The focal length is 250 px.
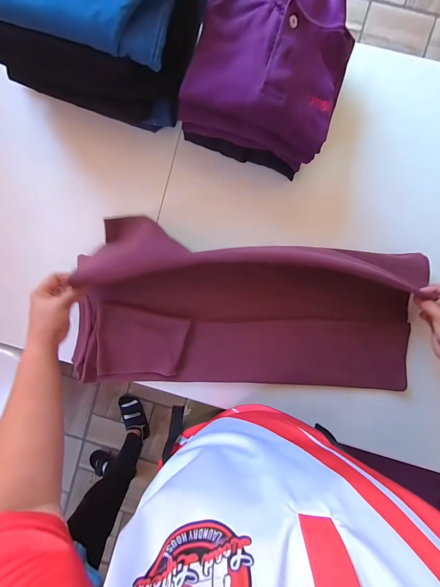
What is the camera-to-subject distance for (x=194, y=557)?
0.177 meters

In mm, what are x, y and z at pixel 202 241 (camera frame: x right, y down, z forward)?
(-45, -134, 637)

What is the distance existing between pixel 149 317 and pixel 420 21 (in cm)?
179.8

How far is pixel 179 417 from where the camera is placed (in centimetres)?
53.4

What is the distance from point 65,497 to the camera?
126.9 cm

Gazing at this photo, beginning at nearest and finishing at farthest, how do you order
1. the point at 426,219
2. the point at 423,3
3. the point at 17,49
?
the point at 17,49, the point at 426,219, the point at 423,3

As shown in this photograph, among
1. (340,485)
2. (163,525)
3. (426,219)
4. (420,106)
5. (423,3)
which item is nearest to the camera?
(163,525)

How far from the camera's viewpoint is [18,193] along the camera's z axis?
89.0cm

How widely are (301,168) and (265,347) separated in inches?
14.65

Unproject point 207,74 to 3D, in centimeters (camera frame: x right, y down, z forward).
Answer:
(-1.7, -30.5, 34.5)

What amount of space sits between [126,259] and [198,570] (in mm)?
418

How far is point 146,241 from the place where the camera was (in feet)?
1.532

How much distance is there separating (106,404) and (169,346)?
40.69 inches

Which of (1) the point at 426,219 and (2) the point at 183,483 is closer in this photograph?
(2) the point at 183,483

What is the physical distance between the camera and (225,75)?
0.341m

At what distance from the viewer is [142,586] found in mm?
167

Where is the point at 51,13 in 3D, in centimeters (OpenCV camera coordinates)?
(-21.5, -35.7, 31.0)

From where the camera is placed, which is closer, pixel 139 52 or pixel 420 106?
pixel 139 52

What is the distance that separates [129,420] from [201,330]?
3.302ft

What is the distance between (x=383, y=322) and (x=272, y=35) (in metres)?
0.482

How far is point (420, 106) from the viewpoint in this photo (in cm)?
48.2

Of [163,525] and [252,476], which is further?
[252,476]

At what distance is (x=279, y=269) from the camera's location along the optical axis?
0.470 meters
